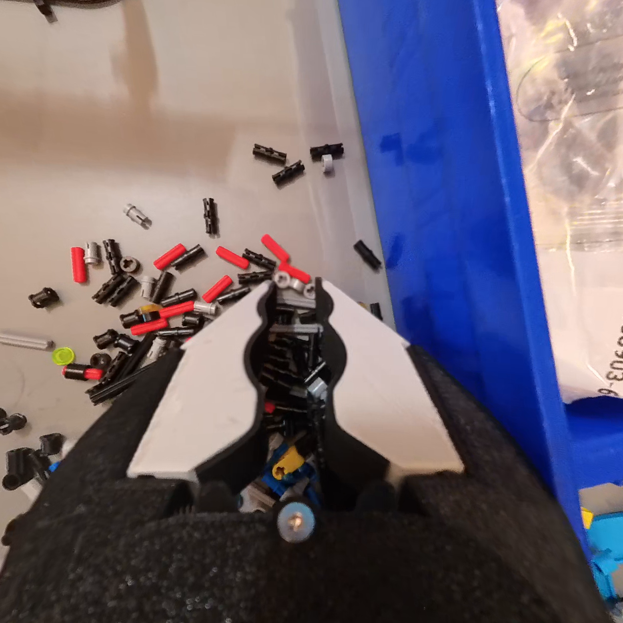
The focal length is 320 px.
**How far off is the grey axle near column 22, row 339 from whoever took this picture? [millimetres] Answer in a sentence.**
The camera is 140 millimetres from the grey axle near column 22, row 339.

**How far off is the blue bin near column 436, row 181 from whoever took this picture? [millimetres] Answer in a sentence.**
The camera is 88 millimetres from the blue bin near column 436, row 181.

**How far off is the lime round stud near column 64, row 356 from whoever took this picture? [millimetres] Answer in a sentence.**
The camera is 143 millimetres from the lime round stud near column 64, row 356.

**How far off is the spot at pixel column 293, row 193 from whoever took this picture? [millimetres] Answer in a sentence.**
The camera is 159 millimetres from the spot at pixel column 293, row 193.

